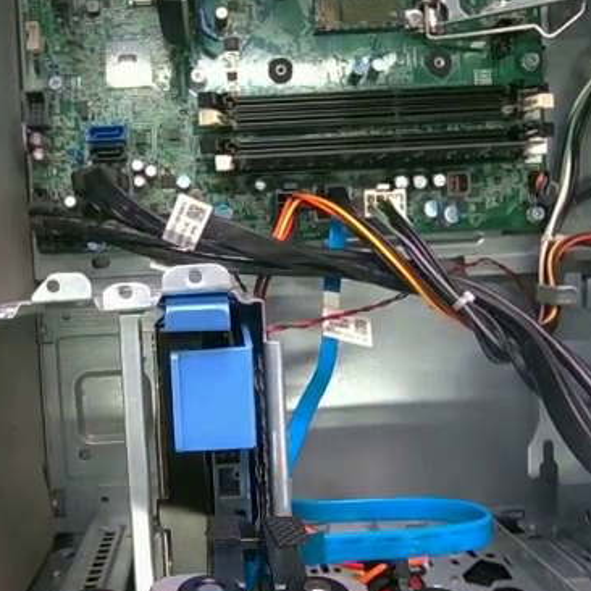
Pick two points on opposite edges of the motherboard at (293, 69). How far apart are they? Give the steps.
True size ~ 24.6 cm
Edges: (23, 69), (543, 69)
Size in pixels = 543 - 23 = 520 px
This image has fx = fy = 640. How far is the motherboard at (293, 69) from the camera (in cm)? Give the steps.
Depth = focal length * true size / size in pixels = 640 * 24.6 / 520 = 30.3 cm
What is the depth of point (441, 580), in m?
0.277
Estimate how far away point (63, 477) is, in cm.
32.2
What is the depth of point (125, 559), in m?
0.276
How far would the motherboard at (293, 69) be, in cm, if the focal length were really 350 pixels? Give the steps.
Depth = focal length * true size / size in pixels = 350 * 24.6 / 520 = 16.6 cm
